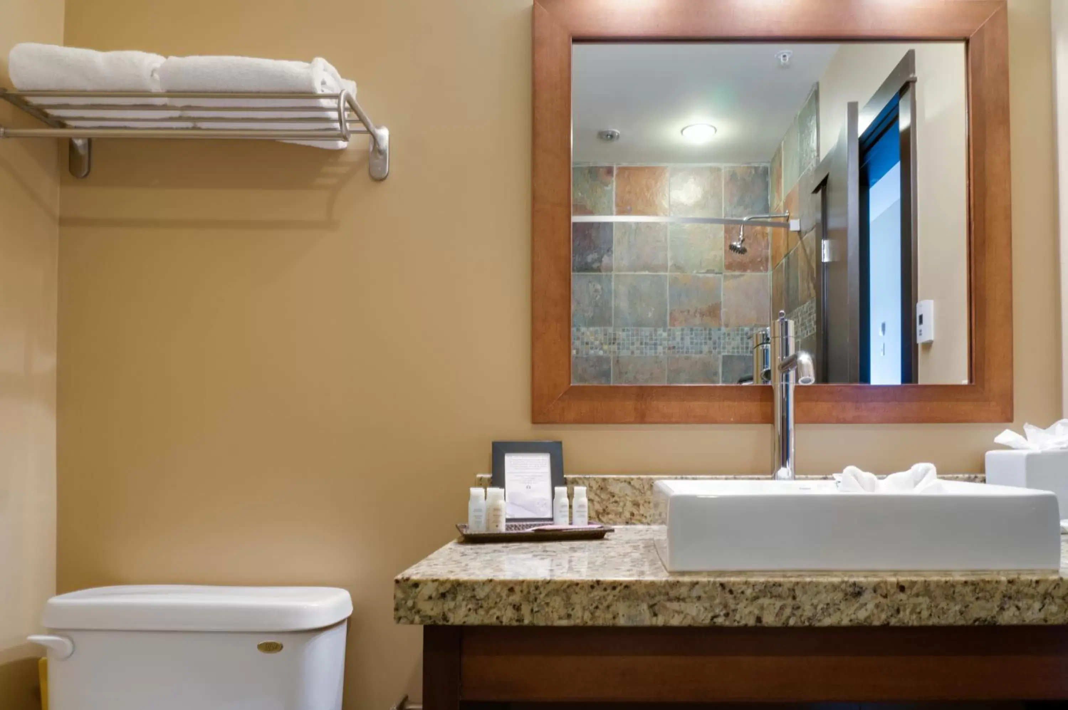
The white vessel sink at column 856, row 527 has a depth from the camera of 60.4 inches.
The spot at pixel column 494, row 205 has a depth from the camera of 79.4 inches.
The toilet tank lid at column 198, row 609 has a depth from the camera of 71.2 inches.
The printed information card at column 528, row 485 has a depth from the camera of 76.2 inches.
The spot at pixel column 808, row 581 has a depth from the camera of 58.4 inches.
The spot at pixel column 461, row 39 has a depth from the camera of 80.1 inches.
